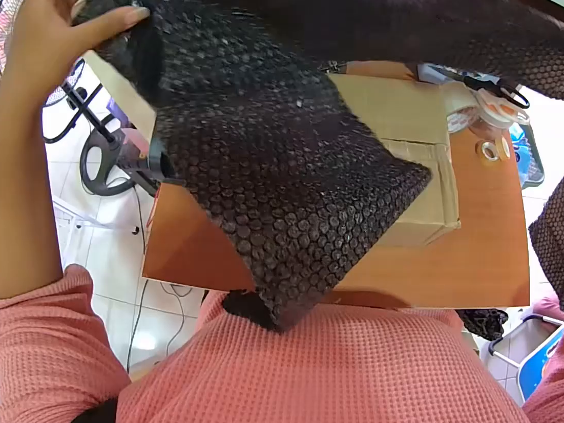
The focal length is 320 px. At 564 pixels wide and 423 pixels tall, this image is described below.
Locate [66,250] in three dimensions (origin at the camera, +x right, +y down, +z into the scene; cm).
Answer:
(-81.0, 14.4, 97.2)

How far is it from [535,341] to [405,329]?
45.60 inches

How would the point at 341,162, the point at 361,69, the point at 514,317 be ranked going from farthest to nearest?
the point at 514,317, the point at 361,69, the point at 341,162

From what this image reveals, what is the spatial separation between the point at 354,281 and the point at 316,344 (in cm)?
21.7

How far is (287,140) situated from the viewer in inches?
11.61

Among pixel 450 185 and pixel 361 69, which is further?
pixel 361 69

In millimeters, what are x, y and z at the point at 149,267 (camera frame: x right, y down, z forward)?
(-198, 82, 435)

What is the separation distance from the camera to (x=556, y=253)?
1.422 ft

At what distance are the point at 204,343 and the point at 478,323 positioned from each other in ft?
2.003

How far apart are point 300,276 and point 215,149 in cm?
12.5

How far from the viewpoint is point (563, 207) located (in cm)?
40.4

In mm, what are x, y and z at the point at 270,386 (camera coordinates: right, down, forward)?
(-11, 130, 209)

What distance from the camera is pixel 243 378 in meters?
0.206

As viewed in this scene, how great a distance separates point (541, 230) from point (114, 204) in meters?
1.470

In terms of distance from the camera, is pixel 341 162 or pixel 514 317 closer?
pixel 341 162

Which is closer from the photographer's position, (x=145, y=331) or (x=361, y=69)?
(x=361, y=69)

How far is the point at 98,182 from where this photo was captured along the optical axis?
1285 millimetres

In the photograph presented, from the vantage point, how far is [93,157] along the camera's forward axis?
4.354ft

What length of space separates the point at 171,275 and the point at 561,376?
0.529 metres

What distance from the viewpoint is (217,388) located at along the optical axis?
0.623ft

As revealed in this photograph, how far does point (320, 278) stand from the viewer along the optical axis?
0.796ft

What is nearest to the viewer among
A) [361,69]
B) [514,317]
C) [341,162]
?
[341,162]

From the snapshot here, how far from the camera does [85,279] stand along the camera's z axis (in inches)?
12.22
